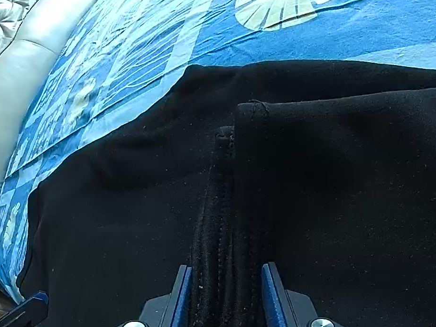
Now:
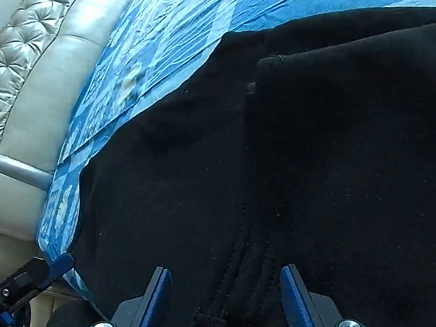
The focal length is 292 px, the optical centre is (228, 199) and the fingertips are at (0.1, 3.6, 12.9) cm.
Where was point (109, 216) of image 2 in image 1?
[61, 254]
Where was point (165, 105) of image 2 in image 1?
[121, 139]
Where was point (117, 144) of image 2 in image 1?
[67, 176]
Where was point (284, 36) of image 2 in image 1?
[258, 78]
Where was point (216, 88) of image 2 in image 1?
[178, 128]
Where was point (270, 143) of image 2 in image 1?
[250, 201]
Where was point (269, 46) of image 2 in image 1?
[238, 87]
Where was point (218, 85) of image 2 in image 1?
[180, 124]
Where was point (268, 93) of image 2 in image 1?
[248, 143]
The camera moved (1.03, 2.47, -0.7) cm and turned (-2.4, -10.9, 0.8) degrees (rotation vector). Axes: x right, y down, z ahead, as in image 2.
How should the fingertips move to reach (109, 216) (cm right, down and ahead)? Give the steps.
Match in image 1: (61, 254)
Lens distortion: too large to triangulate
Depth by eye: about 27.2 cm
Right of the camera: about -11.8 cm
Down from the camera: about 1.7 cm
From the fingertips = (right, down, depth) - fingertips = (-11.8, 1.7, 27.2) - (0.1, 3.6, 12.9) = (-11.9, -1.9, 14.3) cm
Would the fingertips close on that exact spot? no
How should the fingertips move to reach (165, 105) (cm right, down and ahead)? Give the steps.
Match in image 1: (121, 139)
Lens distortion: too large to triangulate
Depth by eye: about 24.5 cm
Right of the camera: about -5.6 cm
Down from the camera: about -8.4 cm
From the fingertips = (right, down, depth) - fingertips = (-5.6, -8.4, 24.5) - (0.1, 3.6, 12.9) = (-5.7, -12.0, 11.6) cm
Would the fingertips close on that exact spot? no
